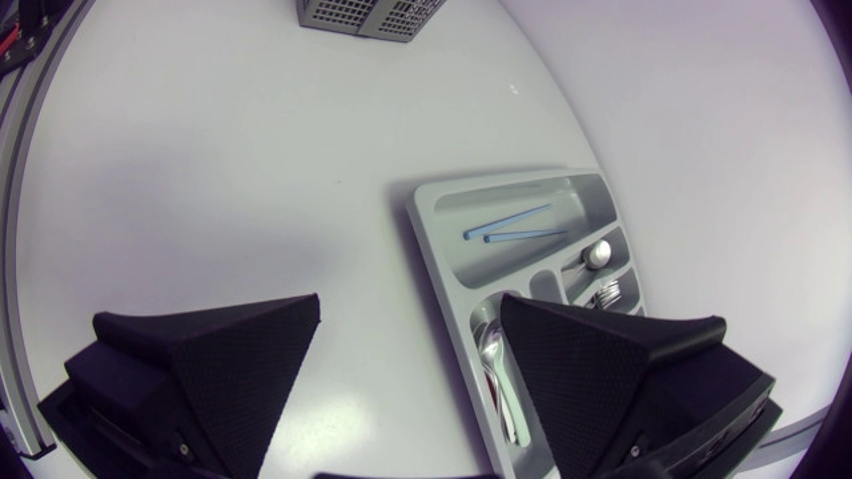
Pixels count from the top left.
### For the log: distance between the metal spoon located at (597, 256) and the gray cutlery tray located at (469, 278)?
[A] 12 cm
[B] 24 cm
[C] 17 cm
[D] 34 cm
[B]

